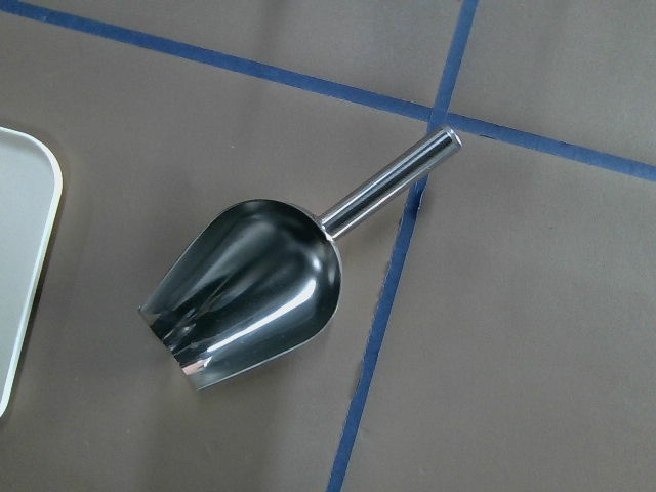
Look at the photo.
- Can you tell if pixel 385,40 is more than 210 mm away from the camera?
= Yes.
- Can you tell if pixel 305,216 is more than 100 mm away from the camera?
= Yes.
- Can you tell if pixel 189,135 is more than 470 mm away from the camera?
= No.
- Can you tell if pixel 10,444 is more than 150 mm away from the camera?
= Yes.
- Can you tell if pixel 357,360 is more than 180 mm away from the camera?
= Yes.
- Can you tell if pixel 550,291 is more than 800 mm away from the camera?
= No.
